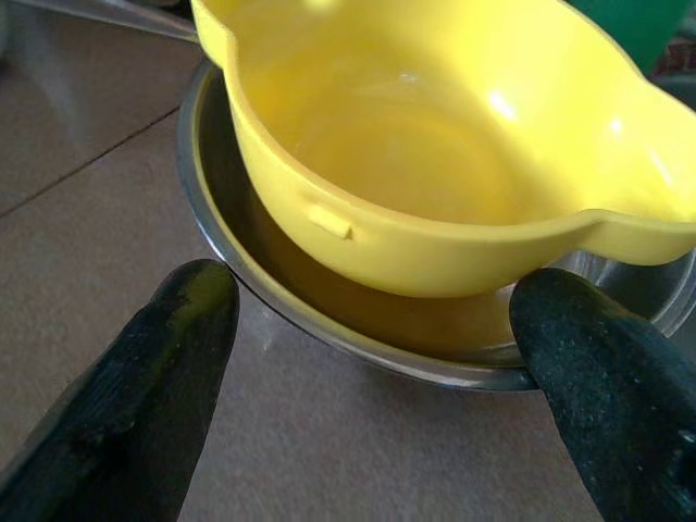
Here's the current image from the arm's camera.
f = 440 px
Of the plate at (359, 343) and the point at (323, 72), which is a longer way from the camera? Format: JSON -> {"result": "point at (323, 72)"}
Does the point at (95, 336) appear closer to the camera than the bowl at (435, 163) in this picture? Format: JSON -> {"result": true}
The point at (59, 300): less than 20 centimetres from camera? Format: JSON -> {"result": true}
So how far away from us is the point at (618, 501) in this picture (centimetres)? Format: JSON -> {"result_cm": 6.5}
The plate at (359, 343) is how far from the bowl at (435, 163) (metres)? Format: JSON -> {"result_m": 0.087}
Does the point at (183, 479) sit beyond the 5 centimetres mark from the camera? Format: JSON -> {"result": true}
